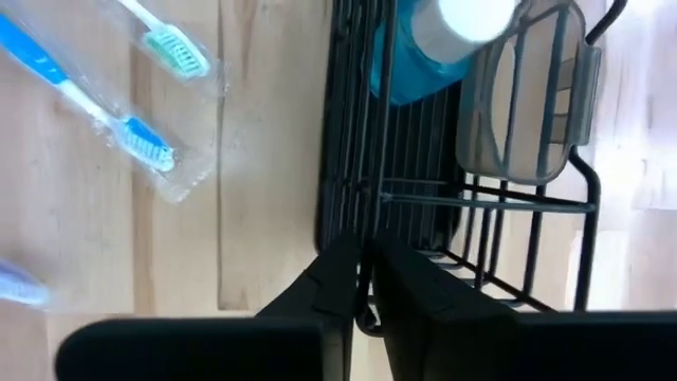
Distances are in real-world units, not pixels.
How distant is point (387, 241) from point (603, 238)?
8.08 inches

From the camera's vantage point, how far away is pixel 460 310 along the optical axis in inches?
2.35

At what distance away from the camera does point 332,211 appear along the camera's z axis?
17.9 cm

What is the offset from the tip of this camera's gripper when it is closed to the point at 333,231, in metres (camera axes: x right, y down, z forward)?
(-0.012, 0.004, 0.067)

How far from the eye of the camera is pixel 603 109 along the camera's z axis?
214 millimetres

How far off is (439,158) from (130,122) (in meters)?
0.161

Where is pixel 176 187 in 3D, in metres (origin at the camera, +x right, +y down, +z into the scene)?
(-0.085, 0.000, 0.181)

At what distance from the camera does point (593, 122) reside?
0.214m

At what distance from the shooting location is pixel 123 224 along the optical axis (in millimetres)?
179

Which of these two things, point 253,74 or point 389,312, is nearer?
point 389,312

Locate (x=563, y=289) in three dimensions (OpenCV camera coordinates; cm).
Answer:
(14.5, 6.5, 21.8)

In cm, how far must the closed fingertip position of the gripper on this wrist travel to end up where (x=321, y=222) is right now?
8.6

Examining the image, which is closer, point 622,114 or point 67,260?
point 67,260

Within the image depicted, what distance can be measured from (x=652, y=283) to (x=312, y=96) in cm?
25.3

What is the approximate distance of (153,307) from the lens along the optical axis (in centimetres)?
18.3

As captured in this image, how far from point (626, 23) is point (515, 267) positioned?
0.541ft

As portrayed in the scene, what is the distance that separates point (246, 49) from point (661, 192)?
0.903 feet

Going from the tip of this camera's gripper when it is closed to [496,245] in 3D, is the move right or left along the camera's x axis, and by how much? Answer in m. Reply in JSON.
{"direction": "right", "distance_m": 0.084}

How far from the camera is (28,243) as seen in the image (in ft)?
0.564

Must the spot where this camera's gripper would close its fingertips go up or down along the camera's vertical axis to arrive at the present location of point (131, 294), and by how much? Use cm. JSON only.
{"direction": "down", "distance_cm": 3.8}

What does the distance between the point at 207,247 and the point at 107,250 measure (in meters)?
0.051

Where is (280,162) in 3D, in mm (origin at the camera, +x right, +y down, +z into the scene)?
(-31, -13, 188)

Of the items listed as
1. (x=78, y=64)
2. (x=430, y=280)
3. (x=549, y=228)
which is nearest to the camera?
(x=430, y=280)

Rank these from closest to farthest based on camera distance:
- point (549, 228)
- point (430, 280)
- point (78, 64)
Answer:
1. point (430, 280)
2. point (78, 64)
3. point (549, 228)

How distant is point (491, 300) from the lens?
65 millimetres

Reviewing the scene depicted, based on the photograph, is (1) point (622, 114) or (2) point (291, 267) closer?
(2) point (291, 267)

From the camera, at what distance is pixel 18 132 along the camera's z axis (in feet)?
0.554
